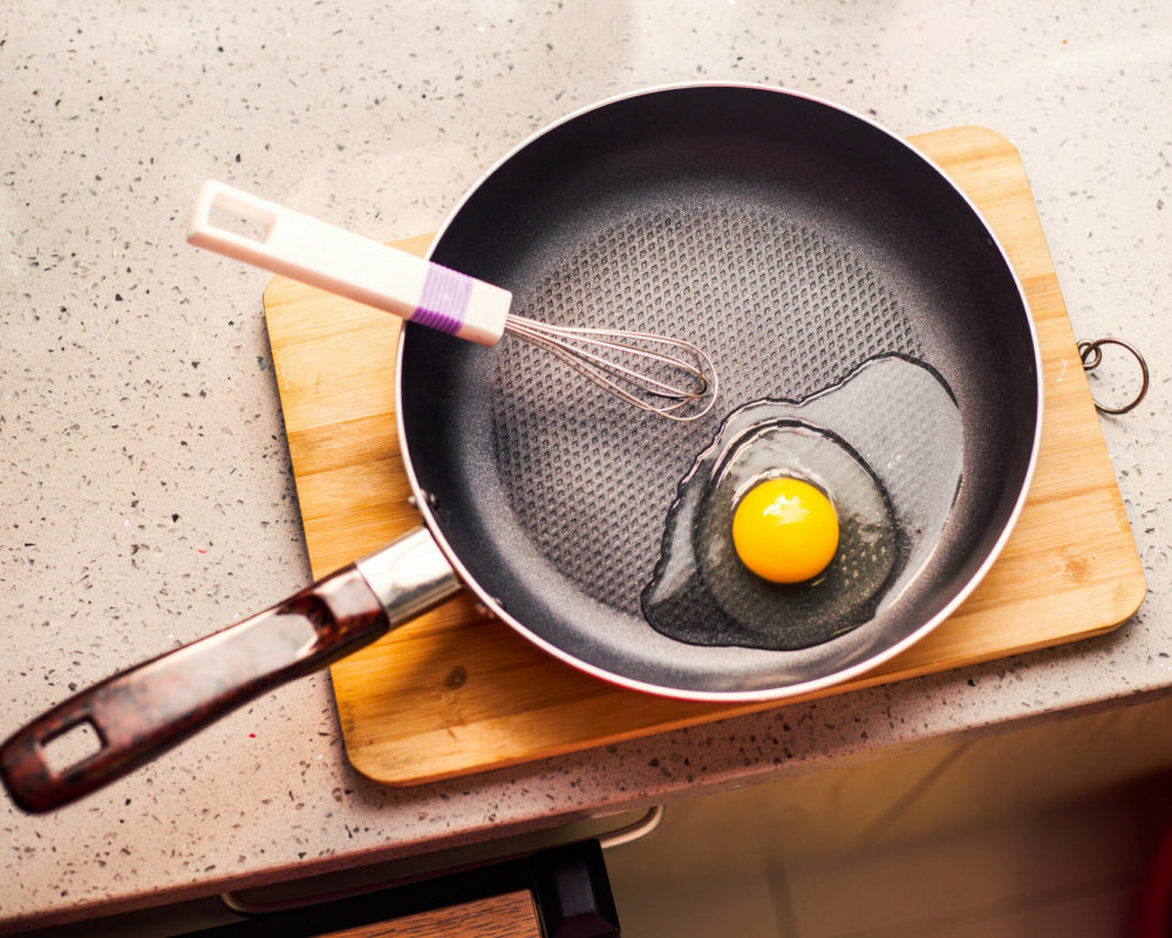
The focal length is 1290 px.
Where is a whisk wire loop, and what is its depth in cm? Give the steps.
Location: (627, 380)
Opposite edges: (505, 321), (714, 394)
Size in the image = √((714 − 505)² + (394 − 321)²) = 221 px
True size ≈ 8.7 cm
Distance = focal length × true size / size in the image = 1290 × 8.7 / 221 = 50.8 cm
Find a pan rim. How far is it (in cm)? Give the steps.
Location: (765, 691)
Opposite edges: (597, 677), (901, 137)
Size in the image = √((901 − 597)² + (677 − 137)²) = 620 px
True size ≈ 21.4 cm
Distance = focal length × true size / size in the image = 1290 × 21.4 / 620 = 44.5 cm
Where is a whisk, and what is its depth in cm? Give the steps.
Location: (450, 298)
Opposite edges: (197, 209), (713, 396)
Size in the image = √((713 − 197)² + (396 − 209)²) = 549 px
True size ≈ 19.1 cm
Distance = focal length × true size / size in the image = 1290 × 19.1 / 549 = 44.9 cm
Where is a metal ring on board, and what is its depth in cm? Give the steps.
Location: (1097, 357)
Opposite edges: (1092, 341), (1138, 405)
Size in the image = √((1138 − 1092)² + (405 − 341)²) = 79 px
True size ≈ 3.1 cm
Distance = focal length × true size / size in the image = 1290 × 3.1 / 79 = 50.6 cm
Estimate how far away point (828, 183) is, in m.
0.523
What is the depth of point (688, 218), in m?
0.525
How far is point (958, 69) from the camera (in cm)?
54.7
